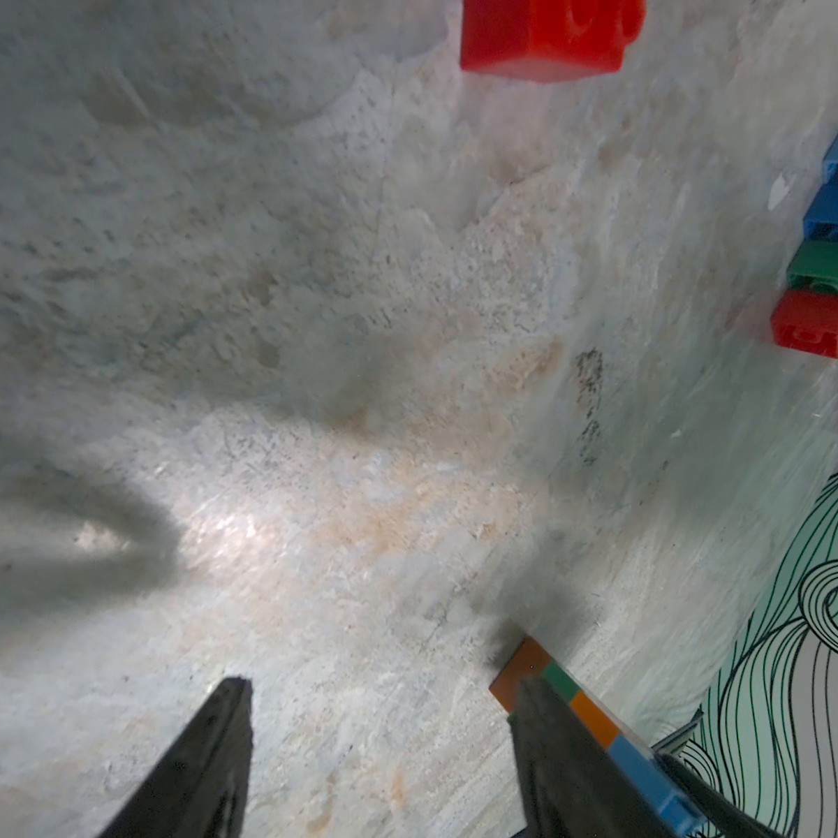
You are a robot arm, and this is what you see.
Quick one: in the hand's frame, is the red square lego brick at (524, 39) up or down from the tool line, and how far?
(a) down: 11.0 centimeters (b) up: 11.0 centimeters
b
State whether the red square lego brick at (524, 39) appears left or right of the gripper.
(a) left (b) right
b
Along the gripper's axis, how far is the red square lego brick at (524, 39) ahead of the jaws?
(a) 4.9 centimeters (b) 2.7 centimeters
a
